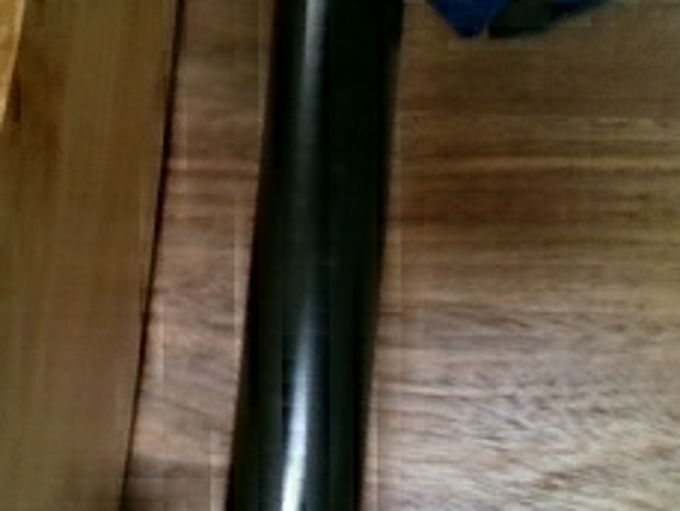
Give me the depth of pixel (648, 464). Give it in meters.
0.196 m

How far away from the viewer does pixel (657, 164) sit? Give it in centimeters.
20.5 cm

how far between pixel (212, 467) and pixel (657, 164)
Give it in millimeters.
120 mm

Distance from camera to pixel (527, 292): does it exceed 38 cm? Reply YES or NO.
NO

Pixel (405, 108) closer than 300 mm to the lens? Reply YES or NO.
YES

